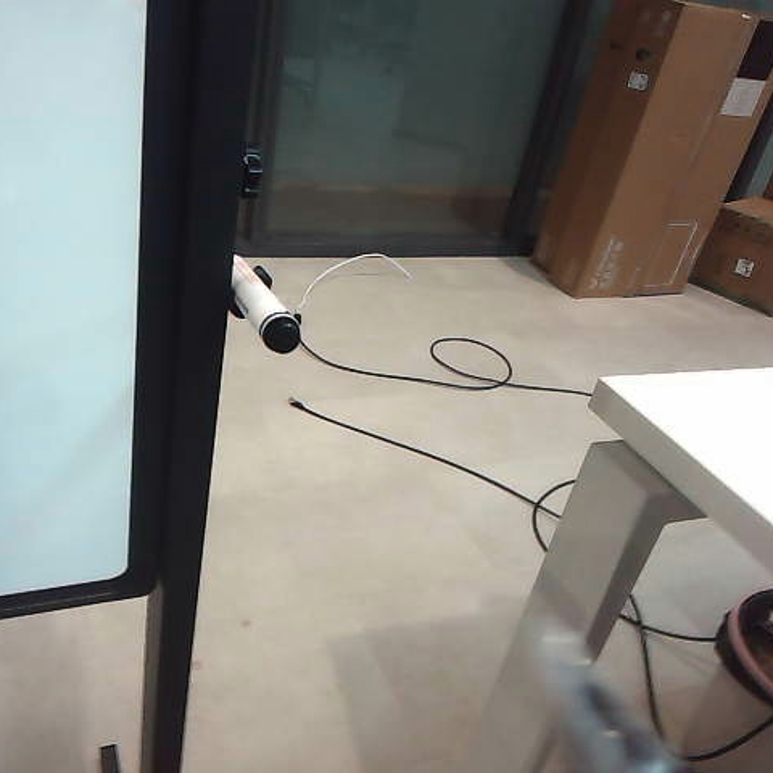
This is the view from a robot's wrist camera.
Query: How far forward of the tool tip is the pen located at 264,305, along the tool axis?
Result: Looks like 202 mm.
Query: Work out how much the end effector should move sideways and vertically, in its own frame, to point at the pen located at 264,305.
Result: Move 13 mm to the left and 44 mm down.
